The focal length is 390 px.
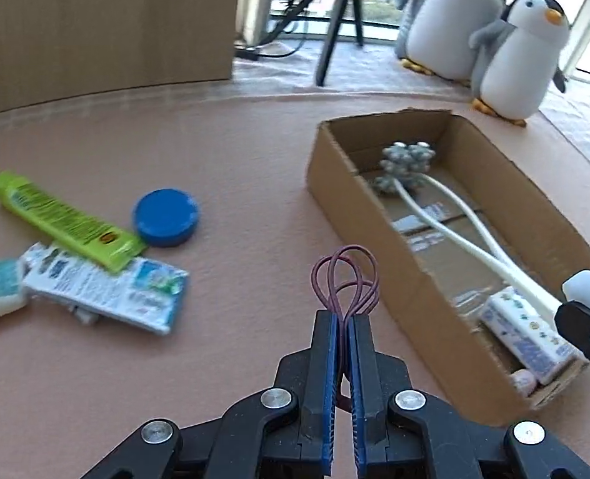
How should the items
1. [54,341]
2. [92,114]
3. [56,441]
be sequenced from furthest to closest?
[92,114] → [54,341] → [56,441]

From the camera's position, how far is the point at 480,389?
19.5 centimetres

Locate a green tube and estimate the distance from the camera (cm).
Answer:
(65, 223), 24.5 cm

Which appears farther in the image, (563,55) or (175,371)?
(563,55)

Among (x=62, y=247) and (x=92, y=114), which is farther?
(x=92, y=114)

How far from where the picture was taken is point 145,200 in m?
0.279

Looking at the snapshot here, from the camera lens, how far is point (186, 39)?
0.383 metres

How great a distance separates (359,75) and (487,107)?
20.3 centimetres

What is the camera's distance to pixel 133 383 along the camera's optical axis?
20.6 cm

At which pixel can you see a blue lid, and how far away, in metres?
(166, 217), 0.274 metres

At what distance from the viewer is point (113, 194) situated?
0.294 meters

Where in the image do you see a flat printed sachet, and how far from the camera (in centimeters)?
[115,292], 22.3 centimeters

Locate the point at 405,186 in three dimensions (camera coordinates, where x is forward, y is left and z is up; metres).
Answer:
(0.341, -0.102, 0.049)

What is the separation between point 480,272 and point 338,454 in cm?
19.2

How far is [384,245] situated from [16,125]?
0.398m

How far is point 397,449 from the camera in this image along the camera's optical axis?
6.4cm

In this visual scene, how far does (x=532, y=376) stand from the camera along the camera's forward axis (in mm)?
216

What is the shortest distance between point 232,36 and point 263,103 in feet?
0.309

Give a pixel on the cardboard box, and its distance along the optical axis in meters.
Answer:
[371, 227], 0.255 meters

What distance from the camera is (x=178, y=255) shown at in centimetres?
26.9

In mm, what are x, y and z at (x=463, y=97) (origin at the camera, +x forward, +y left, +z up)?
(530, -260, 222)
